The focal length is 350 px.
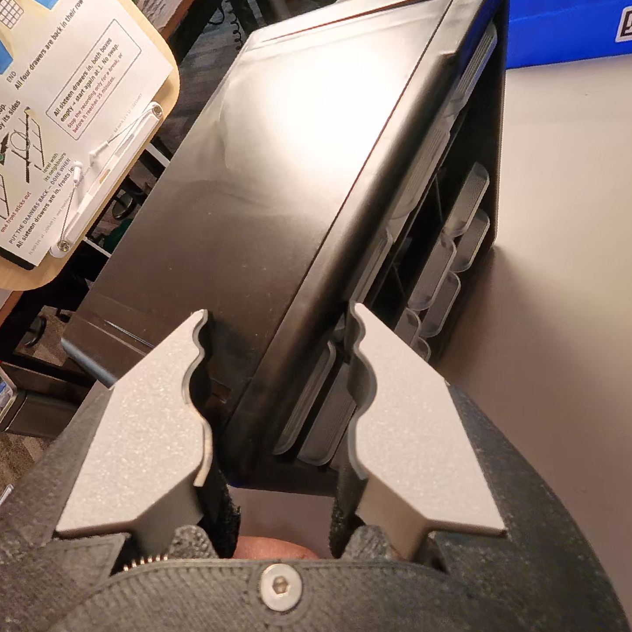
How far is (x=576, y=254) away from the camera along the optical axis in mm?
325

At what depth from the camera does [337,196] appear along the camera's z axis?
156 millimetres

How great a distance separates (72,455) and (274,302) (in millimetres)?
89

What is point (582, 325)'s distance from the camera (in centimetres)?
29.7

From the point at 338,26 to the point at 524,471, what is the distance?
0.781 feet

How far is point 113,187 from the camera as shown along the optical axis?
40.6cm

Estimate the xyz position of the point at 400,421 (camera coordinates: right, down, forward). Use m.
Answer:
(0.019, 0.025, 0.083)

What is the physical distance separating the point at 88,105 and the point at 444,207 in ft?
1.263

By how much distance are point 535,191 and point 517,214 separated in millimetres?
27

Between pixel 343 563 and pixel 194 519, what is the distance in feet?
0.109

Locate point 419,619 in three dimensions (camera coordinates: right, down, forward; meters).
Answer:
(0.014, 0.041, 0.045)

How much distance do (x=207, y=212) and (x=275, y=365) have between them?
0.099 m

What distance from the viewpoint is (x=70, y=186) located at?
38.0 cm

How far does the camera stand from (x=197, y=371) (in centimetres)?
9.6

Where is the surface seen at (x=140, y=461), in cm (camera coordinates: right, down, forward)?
(-3.7, 3.0, 6.7)

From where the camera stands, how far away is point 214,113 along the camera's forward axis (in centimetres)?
22.6

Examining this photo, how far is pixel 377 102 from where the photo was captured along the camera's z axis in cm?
17.3

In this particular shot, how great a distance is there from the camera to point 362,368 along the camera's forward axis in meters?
0.103
